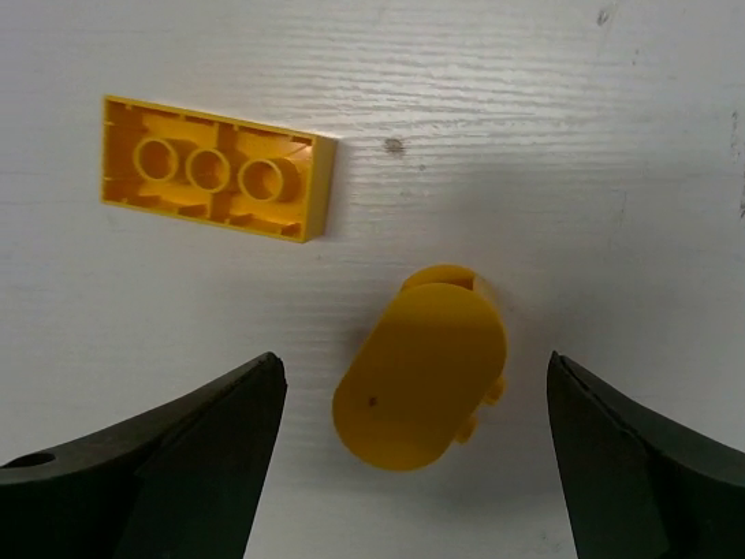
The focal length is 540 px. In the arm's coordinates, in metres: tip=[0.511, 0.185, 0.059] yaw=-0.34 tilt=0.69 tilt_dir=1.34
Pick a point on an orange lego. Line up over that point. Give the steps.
Orange lego: pixel (201, 167)
Going straight down, the gripper lands at: (418, 361)
Gap right in the picture ≈ -0.066 m
Gap up in the picture ≈ 0.055 m
Picture right, in the arm's axes = (cos(yaw), sin(yaw)) = (cos(-0.34), sin(-0.34)) = (0.943, -0.333)
Picture up, in the arm's axes = (-sin(yaw), cos(yaw)) = (0.333, 0.943)
Move = gap right × picture right + gap up × picture up = -0.066 × (0.943, -0.333) + 0.055 × (0.333, 0.943) = (-0.044, 0.074) m
Target = tip + move = (0.511, 0.185) + (-0.044, 0.074) = (0.467, 0.259) m
Length of the move = √((-0.044)² + 0.074²) = 0.086 m
Lined up to begin with (within 0.02 m)? 0.086 ≥ 0.02, so no
